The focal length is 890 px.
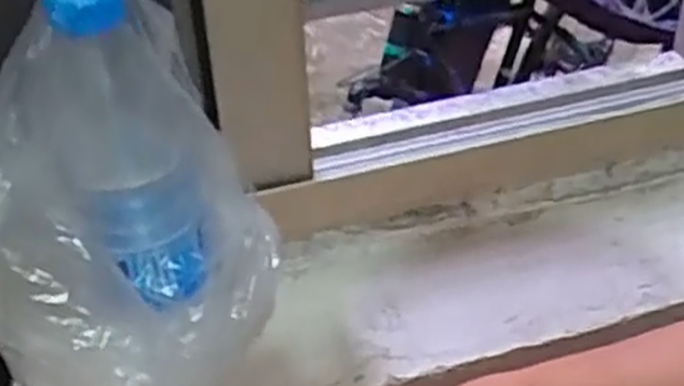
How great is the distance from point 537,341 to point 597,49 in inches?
65.90

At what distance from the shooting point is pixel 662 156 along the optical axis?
0.575 meters

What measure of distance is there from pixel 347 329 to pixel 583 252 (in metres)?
0.154

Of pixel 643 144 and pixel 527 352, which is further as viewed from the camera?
pixel 643 144

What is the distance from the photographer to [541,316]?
19.67 inches

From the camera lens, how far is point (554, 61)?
1952mm

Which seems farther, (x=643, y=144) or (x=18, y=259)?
(x=643, y=144)

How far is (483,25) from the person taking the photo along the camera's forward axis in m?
1.734

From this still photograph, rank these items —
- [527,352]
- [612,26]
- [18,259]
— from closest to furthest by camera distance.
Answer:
[18,259] → [527,352] → [612,26]

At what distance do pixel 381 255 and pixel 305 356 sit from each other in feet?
0.308

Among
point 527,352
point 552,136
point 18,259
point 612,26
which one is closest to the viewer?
point 18,259

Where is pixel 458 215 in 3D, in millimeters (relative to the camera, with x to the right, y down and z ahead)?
(71, 14, 550)

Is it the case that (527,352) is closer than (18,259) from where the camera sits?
No

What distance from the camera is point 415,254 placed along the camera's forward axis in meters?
0.553

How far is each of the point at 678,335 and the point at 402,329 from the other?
7.06 inches

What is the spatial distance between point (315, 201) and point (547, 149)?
0.146 meters

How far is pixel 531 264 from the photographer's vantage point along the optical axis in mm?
534

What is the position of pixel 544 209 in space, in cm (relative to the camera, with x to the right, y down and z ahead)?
(12.7, 1.0, 56.5)

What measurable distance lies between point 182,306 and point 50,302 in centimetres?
7.8

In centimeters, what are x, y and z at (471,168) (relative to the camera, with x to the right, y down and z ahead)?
(7.7, -1.5, 53.7)

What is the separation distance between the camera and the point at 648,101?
24.41 inches

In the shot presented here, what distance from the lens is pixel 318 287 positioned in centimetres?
53.2

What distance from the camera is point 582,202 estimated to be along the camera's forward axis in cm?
56.7
